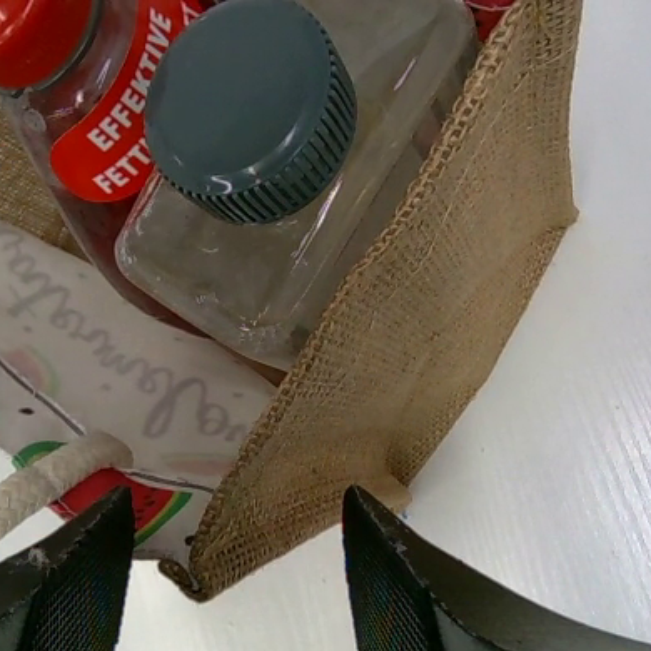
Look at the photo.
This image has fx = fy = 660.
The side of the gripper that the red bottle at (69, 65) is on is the left.
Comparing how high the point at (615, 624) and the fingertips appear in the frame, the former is lower.
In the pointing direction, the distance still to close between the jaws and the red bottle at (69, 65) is 0.044 metres.
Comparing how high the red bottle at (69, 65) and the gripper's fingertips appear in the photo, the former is higher.
